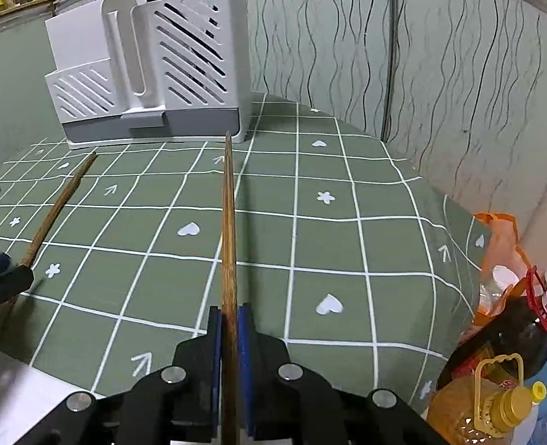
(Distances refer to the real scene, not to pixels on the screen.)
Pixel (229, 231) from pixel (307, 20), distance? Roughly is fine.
The direct distance between pixel (229, 231) and pixel (307, 20) works out to 52 centimetres.
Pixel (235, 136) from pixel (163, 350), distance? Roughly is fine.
The direct distance between pixel (235, 136) and pixel (163, 350) works out to 23 centimetres.
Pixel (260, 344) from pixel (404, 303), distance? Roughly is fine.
The direct distance between pixel (260, 344) and pixel (404, 303) works out to 11 centimetres.
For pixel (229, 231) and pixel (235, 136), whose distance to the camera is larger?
In terms of distance to the camera, between pixel (229, 231) and pixel (235, 136) the larger belongs to pixel (235, 136).
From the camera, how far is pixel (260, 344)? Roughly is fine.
Pixel (260, 344) has a depth from the camera of 9 centimetres.
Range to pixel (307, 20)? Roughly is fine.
The camera is separated from pixel (307, 20) by 49 centimetres.
